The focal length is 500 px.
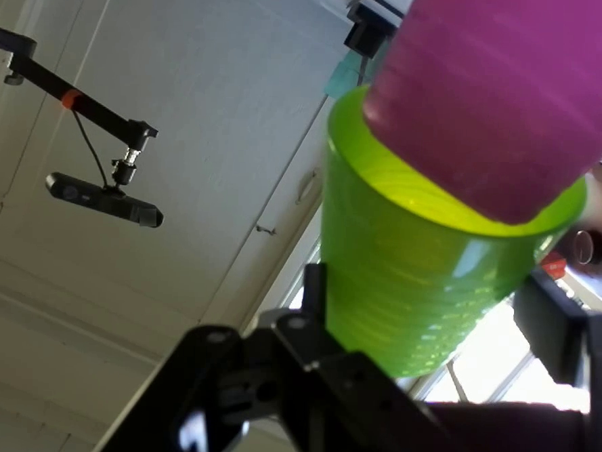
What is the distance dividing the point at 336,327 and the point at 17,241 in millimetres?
1648

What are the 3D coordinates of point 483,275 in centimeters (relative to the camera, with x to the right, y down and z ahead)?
(4.9, 1.3, 13.0)

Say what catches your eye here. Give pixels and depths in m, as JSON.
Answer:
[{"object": "green cup", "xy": [414, 286], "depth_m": 0.135}]

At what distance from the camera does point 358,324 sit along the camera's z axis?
158 millimetres

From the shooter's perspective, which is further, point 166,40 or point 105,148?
point 105,148

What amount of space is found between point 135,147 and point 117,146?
0.742m

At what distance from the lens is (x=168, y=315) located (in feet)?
5.335

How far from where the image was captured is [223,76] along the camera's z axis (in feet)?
4.464

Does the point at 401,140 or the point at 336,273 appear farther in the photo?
the point at 336,273

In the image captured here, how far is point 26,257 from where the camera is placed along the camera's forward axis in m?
1.585

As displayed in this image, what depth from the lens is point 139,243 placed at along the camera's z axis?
1.545 metres

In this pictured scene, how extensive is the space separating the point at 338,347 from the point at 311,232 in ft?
4.382

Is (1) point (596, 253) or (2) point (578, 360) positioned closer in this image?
(2) point (578, 360)

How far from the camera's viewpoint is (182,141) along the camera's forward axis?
1429 millimetres

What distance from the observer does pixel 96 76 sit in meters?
1.384

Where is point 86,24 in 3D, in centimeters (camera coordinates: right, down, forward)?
(-55.6, -52.5, 133.8)

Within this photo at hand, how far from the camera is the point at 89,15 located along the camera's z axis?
133.1 centimetres

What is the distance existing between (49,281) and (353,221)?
169.3 centimetres
